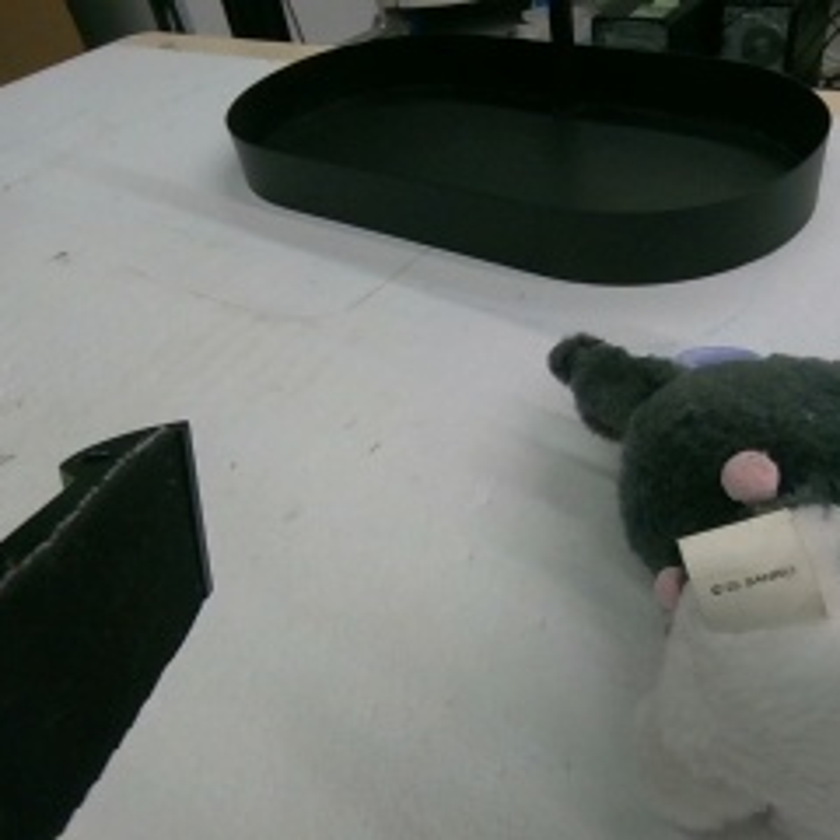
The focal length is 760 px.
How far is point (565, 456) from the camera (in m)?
0.219
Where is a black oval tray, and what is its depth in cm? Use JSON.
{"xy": [589, 166], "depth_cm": 35.2}
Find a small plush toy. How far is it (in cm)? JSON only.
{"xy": [810, 715], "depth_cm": 10.8}
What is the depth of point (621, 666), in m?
0.170
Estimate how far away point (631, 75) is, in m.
0.381
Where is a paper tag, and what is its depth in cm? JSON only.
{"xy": [754, 572], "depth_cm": 11.4}
